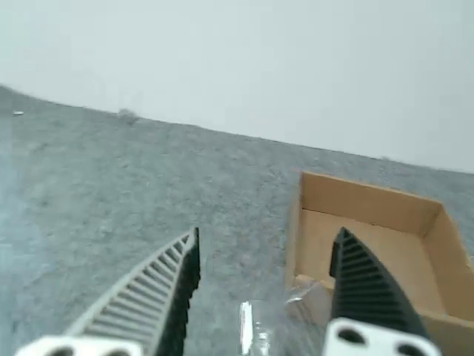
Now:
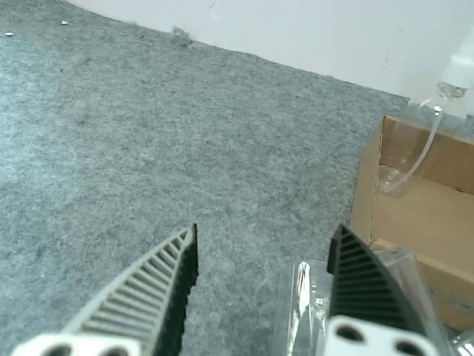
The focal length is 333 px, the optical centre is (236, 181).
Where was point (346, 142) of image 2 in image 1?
[278, 193]
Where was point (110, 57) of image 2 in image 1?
[65, 140]
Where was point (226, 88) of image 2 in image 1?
[172, 158]
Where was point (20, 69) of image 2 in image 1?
out of view
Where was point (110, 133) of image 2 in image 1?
[71, 211]
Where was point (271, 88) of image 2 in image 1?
[212, 153]
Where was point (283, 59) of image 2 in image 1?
[220, 127]
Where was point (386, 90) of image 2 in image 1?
[307, 145]
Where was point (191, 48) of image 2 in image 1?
[137, 124]
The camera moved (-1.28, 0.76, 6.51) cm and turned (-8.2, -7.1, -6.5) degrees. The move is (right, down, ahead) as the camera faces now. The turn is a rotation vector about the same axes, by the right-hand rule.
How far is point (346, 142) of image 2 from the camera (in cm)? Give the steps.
Same point in image 1: (278, 193)
Lens distortion: small
Without the rotation = (278, 193) rotated by (8.2, 7.1, 6.5) degrees = (322, 152)
Disparity in x = 322 - 346 = -24 px
Pixels from centre = 322 - 236 = 86 px
Depth = (focal length * move right - pixels from centre * move ahead) / disparity = (333 * (-1.28) - 86 * 6.51) / (-24) = (-426.24 - 559.86) / (-24) = -986.1 / (-24) = 41.1 cm
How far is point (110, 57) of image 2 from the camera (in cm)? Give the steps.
Same point in image 1: (65, 140)
Lens distortion: small
Without the rotation = (65, 140) rotated by (8.2, 7.1, 6.5) degrees = (118, 77)
Disparity in y = 77 - 57 = 20 px
Pixels from centre = 77 - 181 = -104 px
Depth = (focal length * move down - pixels from centre * move ahead) / disparity = (333 * 0.76 - (-104) * 6.51) / 20 = (253.08 - (-677.04)) / 20 = 930.12 / 20 = 46.5 cm
